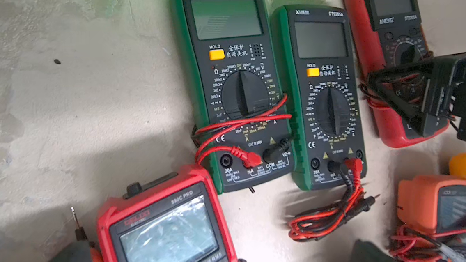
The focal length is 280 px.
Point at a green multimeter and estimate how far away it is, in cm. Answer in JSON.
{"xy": [313, 37], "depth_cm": 26.8}
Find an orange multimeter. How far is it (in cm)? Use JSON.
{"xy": [436, 199], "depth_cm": 27.3}
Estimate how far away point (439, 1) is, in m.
0.390
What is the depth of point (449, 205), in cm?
28.0
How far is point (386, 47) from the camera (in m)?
0.298
